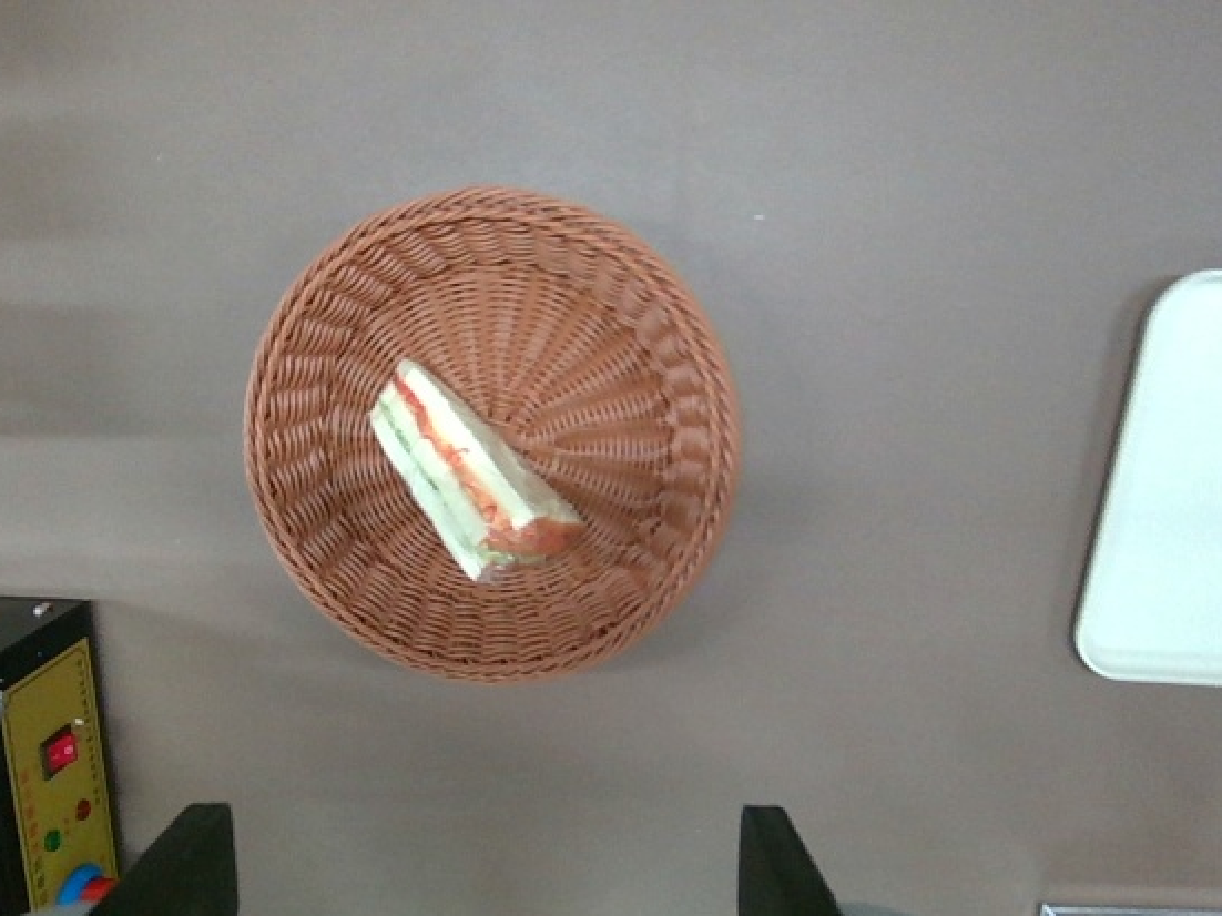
If the cream tray at pixel (x=1196, y=489) were picked up and set down at the round reddish-brown wicker basket at pixel (x=619, y=333), it would have traveled across the image to the left.
The vertical direction in the picture that takes the round reddish-brown wicker basket at pixel (x=619, y=333) to the cream tray at pixel (x=1196, y=489) is down.
Vertical direction in the photo, the sandwich to the round reddish-brown wicker basket at pixel (x=619, y=333): up.
